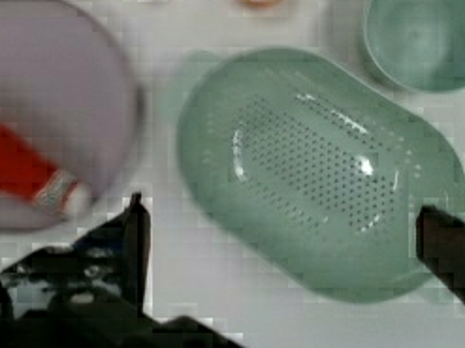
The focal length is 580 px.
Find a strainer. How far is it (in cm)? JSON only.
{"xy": [315, 170], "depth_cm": 53.7}
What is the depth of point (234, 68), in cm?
54.2
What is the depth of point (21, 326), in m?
0.10
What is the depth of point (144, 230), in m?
0.15
